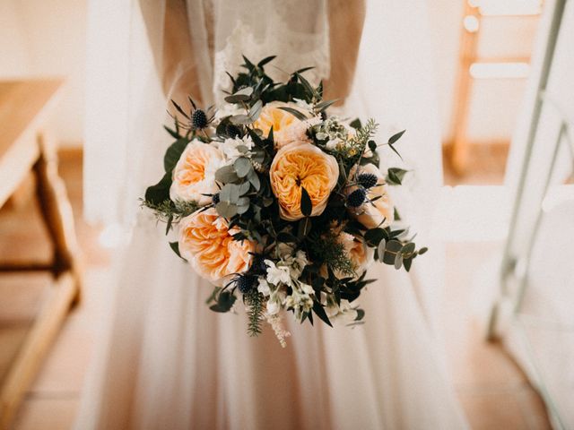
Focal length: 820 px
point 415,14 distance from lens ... 107.5 cm
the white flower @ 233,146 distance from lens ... 94.1 cm
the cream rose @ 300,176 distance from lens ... 91.5 cm
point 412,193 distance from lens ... 117.8 cm
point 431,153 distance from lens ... 114.3 cm
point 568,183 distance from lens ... 132.0 cm
